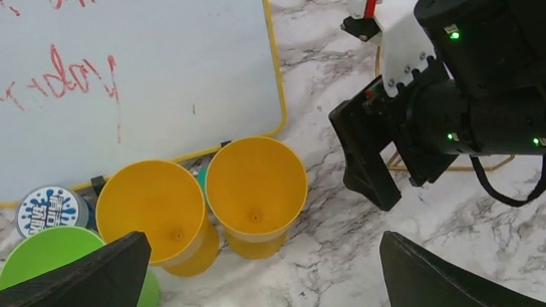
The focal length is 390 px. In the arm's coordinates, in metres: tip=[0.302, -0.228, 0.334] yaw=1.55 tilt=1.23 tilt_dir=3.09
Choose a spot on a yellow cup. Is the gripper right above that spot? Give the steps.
Yellow cup: at (257, 179)
Going straight down, the gripper lands at: (251, 305)
Offset right in the image ≈ 0.002 m
Offset up in the image ≈ 0.110 m
Image right, in the arm's axes = (cos(yaw), sin(yaw)) = (cos(1.55), sin(1.55)) = (0.021, 1.000)
Image up, in the arm's axes = (-sin(yaw), cos(yaw)) = (-1.000, 0.021)
Move = offset right × image right + offset up × image up = 0.002 × (0.021, 1.000) + 0.110 × (-1.000, 0.021) = (-0.110, 0.004) m
Target = tip + move = (0.302, -0.228) + (-0.110, 0.004) = (0.192, -0.224) m
Distance to move = √((-0.110)² + 0.004²) = 0.110 m
Lined up (within 0.02 m)? 0.110 ≥ 0.02, so no
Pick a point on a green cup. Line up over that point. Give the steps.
Green cup: at (50, 249)
Going straight down, the gripper lands at: (251, 305)
Offset right in the image ≈ -0.159 m
Offset up in the image ≈ 0.030 m
Image right, in the arm's axes = (cos(yaw), sin(yaw)) = (cos(1.55), sin(1.55)) = (0.021, 1.000)
Image up, in the arm's axes = (-sin(yaw), cos(yaw)) = (-1.000, 0.021)
Move = offset right × image right + offset up × image up = -0.159 × (0.021, 1.000) + 0.030 × (-1.000, 0.021) = (-0.033, -0.158) m
Target = tip + move = (0.302, -0.228) + (-0.033, -0.158) = (0.269, -0.386) m
Distance to move = √((-0.033)² + (-0.158)²) = 0.161 m
Lined up to begin with (within 0.02 m)? 0.161 ≥ 0.02, so no
